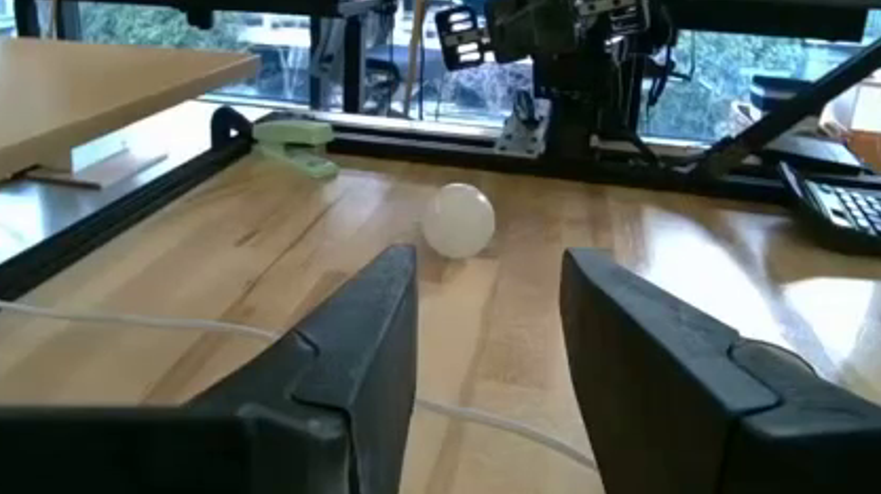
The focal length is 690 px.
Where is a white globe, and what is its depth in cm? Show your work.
Location: (457, 218)
Opposite edges: (433, 247), (485, 194)
Apparent size = √((485 - 433)² + (247 - 194)²) = 74 px
Physical size ≈ 6.0 cm
Depth = focal length × physical size / apparent size = 690 × 6.0 / 74 = 55.9 cm
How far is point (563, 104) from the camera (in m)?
0.749
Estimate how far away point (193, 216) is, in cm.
61.4
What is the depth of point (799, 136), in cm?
89.6
